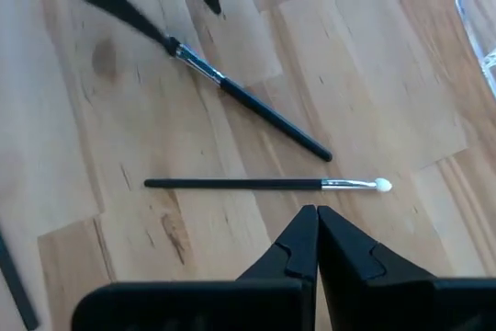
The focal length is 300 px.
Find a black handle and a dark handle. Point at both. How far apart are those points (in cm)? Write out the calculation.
Black handle: at (228, 184), depth ≈ 17.7 cm
Dark handle: at (234, 90), depth ≈ 19.0 cm
Gap in the image plane ≈ 5.9 cm
Depth gap = 19.0 - 17.7 = 1.3 cm
Distance = √(gap in the image plane² + depth gap²) = √(5.9² + 1.3²) = 6.0 cm
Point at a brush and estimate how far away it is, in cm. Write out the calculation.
Pixel: (285, 184)
Edges: (144, 185), (391, 185)
Size in pixels = 391 - 144 = 247 px
Actual size ≈ 14.7 cm
Depth = focal length × actual size / size in pixels = 300 × 14.7 / 247 = 17.9 cm
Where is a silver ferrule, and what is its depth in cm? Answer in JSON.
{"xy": [187, 55], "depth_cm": 19.7}
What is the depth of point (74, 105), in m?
0.20
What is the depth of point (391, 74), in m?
0.18
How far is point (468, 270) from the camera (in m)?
0.16
